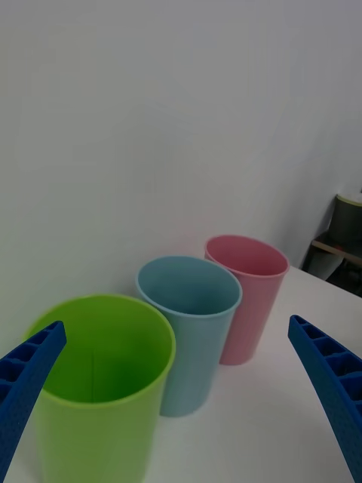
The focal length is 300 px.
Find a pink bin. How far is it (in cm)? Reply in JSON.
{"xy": [246, 330], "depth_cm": 56.3}
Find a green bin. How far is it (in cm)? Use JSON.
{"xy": [102, 406], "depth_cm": 26.1}
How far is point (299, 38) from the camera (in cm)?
70.6
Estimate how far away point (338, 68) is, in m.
0.944
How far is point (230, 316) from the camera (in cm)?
42.0
